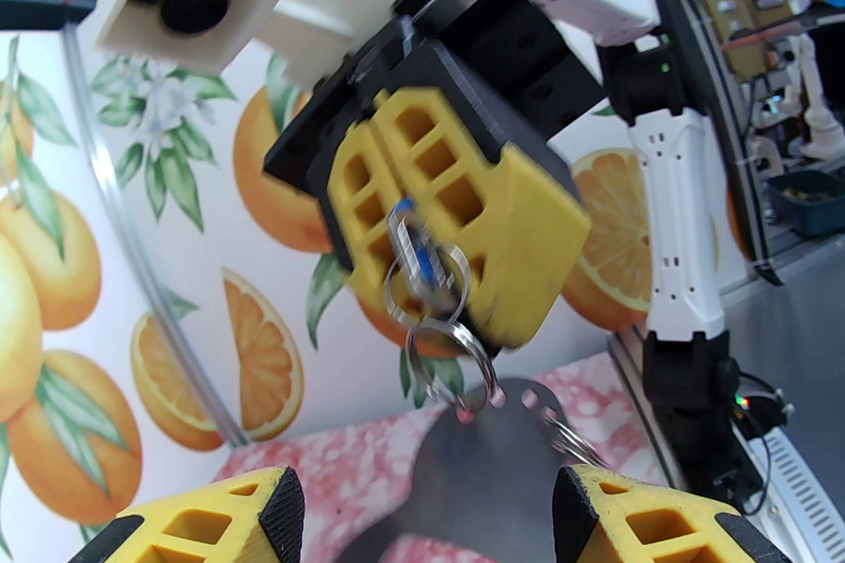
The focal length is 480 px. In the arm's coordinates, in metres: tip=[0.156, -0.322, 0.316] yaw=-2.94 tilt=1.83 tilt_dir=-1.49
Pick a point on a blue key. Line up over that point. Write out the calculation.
Blue key: pixel (420, 252)
Where the gripper would land: (400, 475)
Gap right in the image ≈ 0.022 m
Gap up in the image ≈ 0.018 m
Image right, in the arm's axes = (cos(yaw), sin(yaw)) = (cos(-2.94), sin(-2.94)) = (-0.980, -0.200)
Image up, in the arm's axes = (-sin(yaw), cos(yaw)) = (0.200, -0.980)
Move = gap right * image right + gap up * image up = 0.022 * (-0.980, -0.200) + 0.018 * (0.200, -0.980) = (-0.018, -0.022) m
Goal = tip + move = (0.156, -0.322) + (-0.018, -0.022) = (0.138, -0.344) m
Length of the move = sqrt((-0.018)^2 + (-0.022)^2) = 0.028 m
Lined up already (within 0.02 m)? 0.028 >= 0.02, so no
